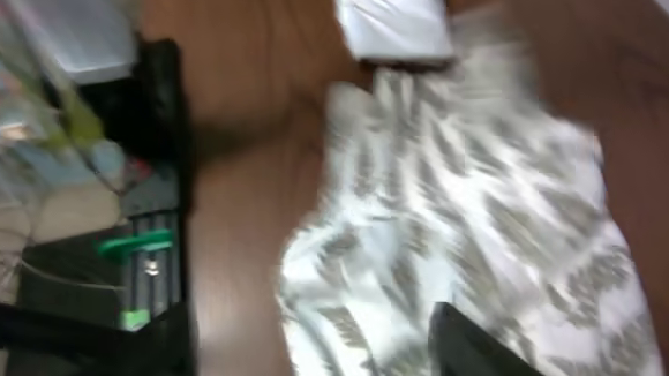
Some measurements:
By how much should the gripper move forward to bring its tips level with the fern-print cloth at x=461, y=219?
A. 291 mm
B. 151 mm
A
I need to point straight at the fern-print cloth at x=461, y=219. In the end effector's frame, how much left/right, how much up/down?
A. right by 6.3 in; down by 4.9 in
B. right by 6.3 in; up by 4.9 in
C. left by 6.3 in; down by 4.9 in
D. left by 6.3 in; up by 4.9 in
A
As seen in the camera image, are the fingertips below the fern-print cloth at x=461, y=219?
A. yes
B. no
A
